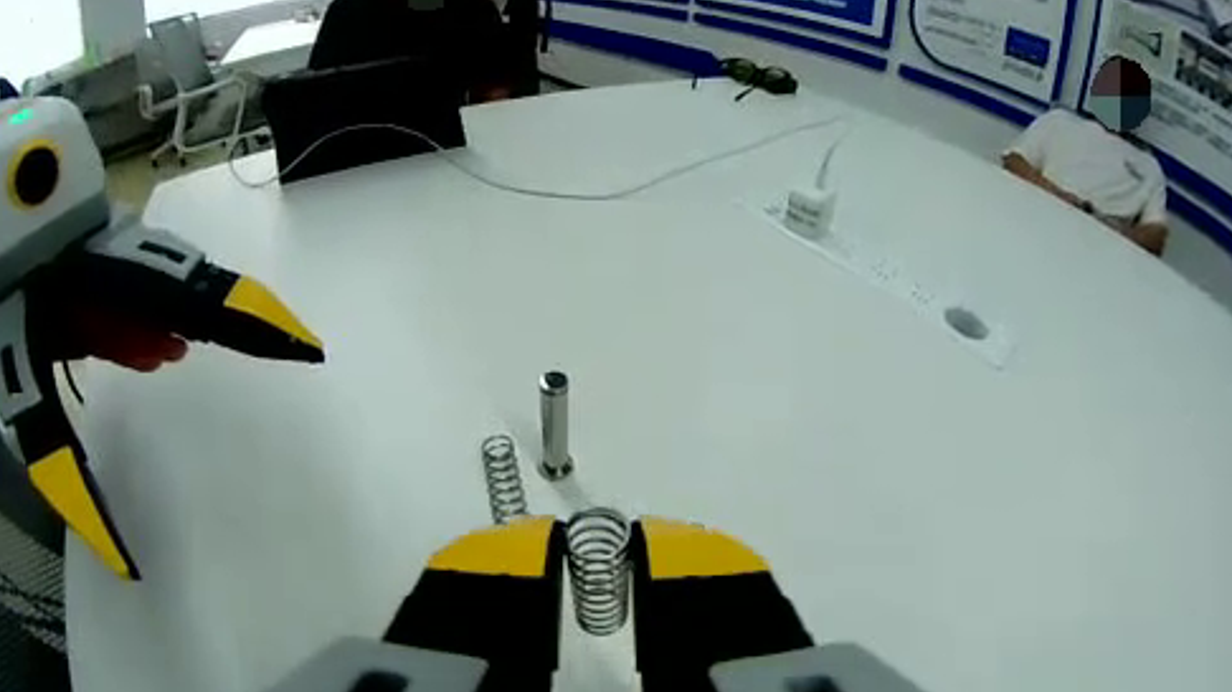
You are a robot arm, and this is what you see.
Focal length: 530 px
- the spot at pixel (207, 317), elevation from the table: 0.09 metres.
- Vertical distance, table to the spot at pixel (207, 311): 0.09 metres.
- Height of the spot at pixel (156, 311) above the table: 0.09 metres.
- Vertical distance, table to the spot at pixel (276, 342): 0.08 metres.
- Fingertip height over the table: 0.09 metres.
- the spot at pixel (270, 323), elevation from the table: 0.09 metres.
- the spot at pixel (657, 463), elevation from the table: 0.00 metres.
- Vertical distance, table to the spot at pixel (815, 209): 0.03 metres.
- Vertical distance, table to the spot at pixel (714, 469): 0.00 metres.
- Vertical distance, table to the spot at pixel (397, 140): 0.02 metres.
